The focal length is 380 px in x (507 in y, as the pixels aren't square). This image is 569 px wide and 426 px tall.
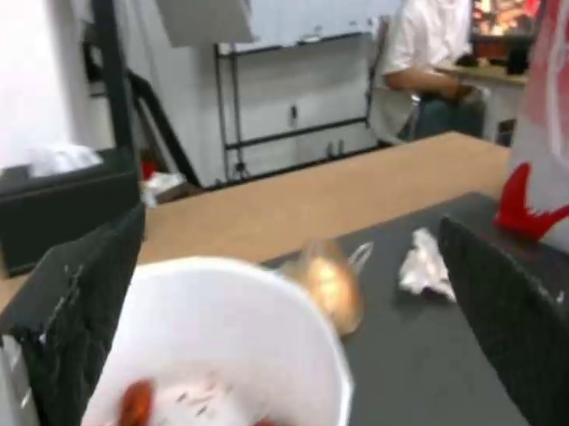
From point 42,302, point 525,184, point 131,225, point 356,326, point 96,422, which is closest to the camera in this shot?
point 42,302

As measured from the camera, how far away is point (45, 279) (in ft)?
0.28

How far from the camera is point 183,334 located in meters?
0.33

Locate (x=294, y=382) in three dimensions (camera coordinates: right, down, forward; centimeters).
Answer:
(0.7, 9.3, 27.9)

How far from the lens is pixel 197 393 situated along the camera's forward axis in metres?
0.33

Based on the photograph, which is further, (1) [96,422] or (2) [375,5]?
(2) [375,5]

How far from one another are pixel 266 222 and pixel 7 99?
1.407 feet

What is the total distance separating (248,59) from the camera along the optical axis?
120.55 inches

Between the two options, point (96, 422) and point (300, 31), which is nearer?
point (96, 422)

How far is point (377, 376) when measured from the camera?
0.36 m

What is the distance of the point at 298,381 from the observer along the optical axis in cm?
27.5

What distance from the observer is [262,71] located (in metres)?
3.15

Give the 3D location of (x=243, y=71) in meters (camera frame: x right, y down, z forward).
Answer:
(-0.326, -0.846, 3.070)

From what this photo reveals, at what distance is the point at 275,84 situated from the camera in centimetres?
322.2

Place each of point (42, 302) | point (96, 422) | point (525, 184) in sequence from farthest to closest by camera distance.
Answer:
point (525, 184)
point (96, 422)
point (42, 302)

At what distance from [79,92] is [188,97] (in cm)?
222.9

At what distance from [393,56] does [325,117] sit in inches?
52.56

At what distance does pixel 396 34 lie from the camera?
85.81 inches

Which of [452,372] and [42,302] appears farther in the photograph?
[452,372]

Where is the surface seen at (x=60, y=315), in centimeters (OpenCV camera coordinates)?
(-4.7, 1.6, 7.8)

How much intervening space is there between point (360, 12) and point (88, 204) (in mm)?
3176

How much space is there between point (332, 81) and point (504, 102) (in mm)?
1993

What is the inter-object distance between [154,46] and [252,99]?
0.83m
